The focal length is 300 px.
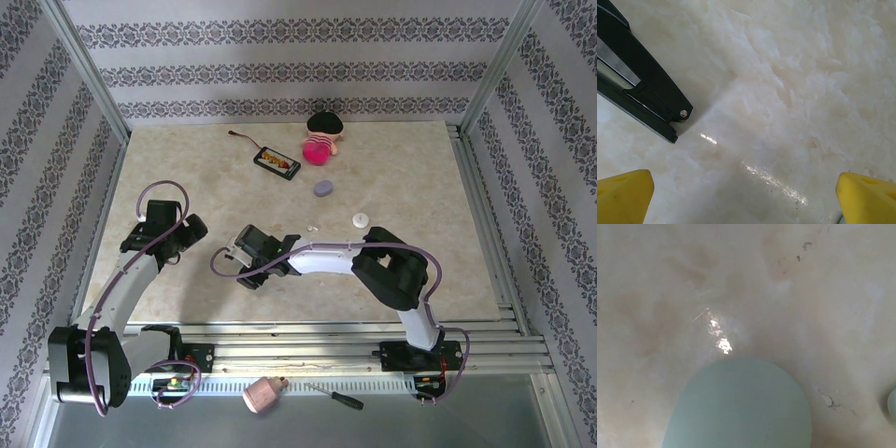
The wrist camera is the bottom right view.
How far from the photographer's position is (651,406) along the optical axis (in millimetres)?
105

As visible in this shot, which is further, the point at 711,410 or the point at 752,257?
the point at 752,257

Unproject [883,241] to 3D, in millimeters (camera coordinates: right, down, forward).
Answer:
(52, -35, 115)

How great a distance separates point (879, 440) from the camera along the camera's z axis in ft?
0.34

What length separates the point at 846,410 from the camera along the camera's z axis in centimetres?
10.6

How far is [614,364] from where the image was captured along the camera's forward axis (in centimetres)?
10.6

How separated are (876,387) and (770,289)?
0.171ft

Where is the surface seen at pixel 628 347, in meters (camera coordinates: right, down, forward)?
(-0.043, 0.004, 0.107)

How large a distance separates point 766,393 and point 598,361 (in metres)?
0.06

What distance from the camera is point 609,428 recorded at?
103 millimetres

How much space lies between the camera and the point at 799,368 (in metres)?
0.11

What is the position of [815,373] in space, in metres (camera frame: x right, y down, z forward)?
(0.025, 0.013, 0.108)

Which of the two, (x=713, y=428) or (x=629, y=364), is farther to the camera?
(x=629, y=364)

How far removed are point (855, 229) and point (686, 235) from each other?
64mm

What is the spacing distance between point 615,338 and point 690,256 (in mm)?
41

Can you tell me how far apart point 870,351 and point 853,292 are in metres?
0.02

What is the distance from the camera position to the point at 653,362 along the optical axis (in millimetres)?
107

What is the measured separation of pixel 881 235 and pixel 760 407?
0.08 meters

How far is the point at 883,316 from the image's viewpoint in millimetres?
111

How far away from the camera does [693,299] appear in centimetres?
11.1

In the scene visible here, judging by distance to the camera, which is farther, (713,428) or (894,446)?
(894,446)
